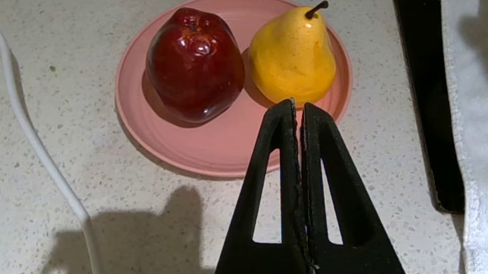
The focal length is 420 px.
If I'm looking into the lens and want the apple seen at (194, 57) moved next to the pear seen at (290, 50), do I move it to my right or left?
left
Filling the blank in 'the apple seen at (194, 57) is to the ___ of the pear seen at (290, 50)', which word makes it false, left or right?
right
